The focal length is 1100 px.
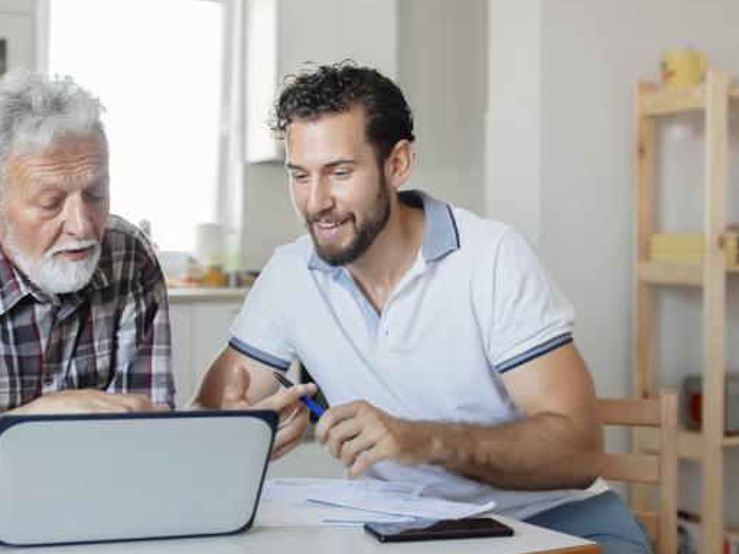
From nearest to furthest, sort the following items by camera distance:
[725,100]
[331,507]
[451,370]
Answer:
[331,507]
[451,370]
[725,100]

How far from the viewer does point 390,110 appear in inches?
78.4

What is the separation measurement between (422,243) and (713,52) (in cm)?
218

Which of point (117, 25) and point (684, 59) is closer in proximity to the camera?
point (684, 59)

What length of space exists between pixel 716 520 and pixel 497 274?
70.2 inches

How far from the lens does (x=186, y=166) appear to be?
5.56 m

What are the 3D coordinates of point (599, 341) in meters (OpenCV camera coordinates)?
(0.73, 0.20, 3.51)

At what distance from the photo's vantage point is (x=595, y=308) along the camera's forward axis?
3498 mm

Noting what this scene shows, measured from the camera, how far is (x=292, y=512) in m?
1.44

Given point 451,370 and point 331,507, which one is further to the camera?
point 451,370

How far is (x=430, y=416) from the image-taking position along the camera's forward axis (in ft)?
6.32

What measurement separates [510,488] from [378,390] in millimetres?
285

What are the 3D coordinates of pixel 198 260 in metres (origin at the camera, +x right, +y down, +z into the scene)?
(-0.84, -0.08, 5.39)

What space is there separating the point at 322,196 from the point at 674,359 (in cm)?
207

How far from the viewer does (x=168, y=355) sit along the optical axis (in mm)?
1918

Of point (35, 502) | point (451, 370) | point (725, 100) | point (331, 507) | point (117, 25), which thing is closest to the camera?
point (35, 502)

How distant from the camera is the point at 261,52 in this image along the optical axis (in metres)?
5.34

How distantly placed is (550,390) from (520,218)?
1637 mm

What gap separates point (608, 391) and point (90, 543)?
98.5 inches

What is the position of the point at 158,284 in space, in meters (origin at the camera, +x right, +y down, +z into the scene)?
(-0.38, 0.01, 1.96)

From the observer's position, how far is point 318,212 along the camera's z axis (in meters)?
1.95

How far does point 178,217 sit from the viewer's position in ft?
18.1

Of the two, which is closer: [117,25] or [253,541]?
[253,541]
